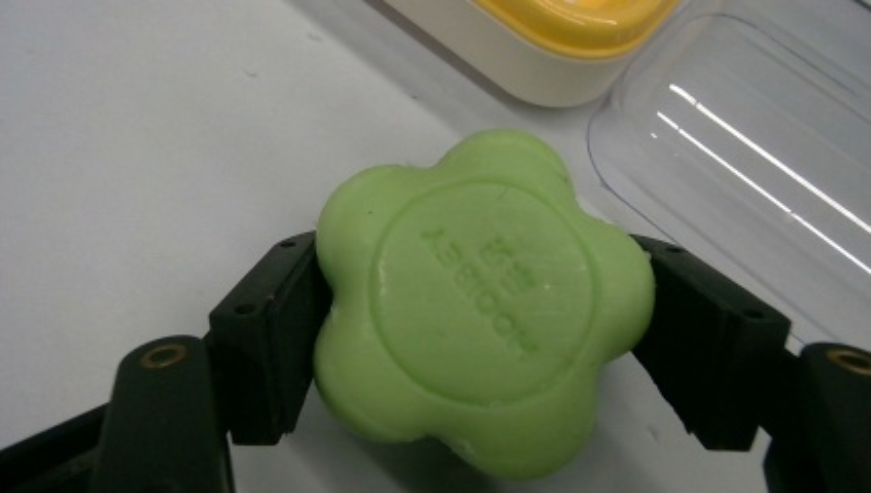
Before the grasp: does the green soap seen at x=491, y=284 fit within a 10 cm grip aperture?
yep
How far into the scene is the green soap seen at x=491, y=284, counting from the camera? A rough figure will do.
around 7 cm
